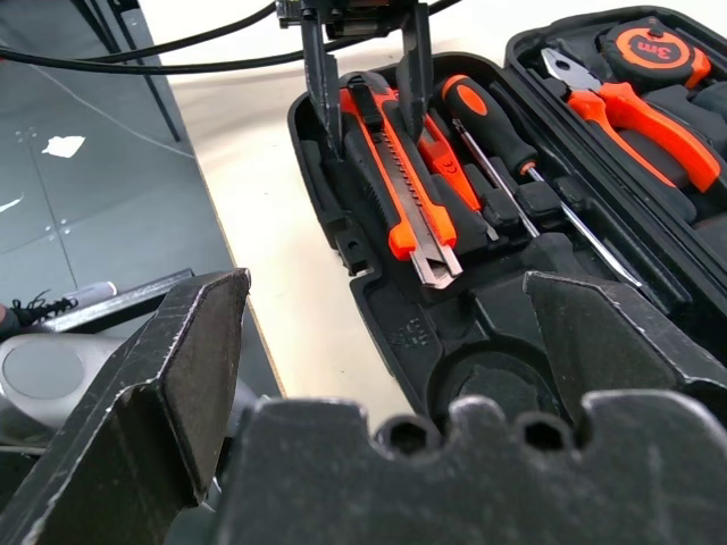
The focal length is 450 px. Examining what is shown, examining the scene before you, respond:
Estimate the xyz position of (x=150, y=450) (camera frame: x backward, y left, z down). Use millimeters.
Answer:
(-61, 28, 25)

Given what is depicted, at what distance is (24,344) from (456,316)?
31.3 cm

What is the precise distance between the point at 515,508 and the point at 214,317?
5.6 cm

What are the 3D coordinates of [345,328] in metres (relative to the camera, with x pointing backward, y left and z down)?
(-0.217, 0.006, 0.029)

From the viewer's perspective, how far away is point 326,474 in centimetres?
4.6

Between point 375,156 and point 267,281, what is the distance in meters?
0.084

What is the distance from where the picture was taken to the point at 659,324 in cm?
6.7

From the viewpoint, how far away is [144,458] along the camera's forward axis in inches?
2.37

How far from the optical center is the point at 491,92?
282mm

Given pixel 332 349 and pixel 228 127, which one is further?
pixel 228 127

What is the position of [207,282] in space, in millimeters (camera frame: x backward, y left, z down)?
(-82, 28, 3)

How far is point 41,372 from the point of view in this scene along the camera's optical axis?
1.047 feet

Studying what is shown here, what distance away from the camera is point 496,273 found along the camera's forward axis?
21.7cm

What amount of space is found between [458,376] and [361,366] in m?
0.044

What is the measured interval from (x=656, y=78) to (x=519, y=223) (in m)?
0.146

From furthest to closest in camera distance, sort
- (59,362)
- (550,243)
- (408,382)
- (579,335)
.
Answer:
1. (59,362)
2. (550,243)
3. (408,382)
4. (579,335)

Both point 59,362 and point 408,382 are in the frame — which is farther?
point 59,362

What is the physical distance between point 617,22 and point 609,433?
356 mm

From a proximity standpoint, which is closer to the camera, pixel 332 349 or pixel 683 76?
pixel 332 349

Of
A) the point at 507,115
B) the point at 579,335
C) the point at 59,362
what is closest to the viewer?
the point at 579,335

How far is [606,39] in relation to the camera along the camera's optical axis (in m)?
0.297

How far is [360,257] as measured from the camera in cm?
20.7

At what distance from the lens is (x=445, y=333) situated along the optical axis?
198 mm
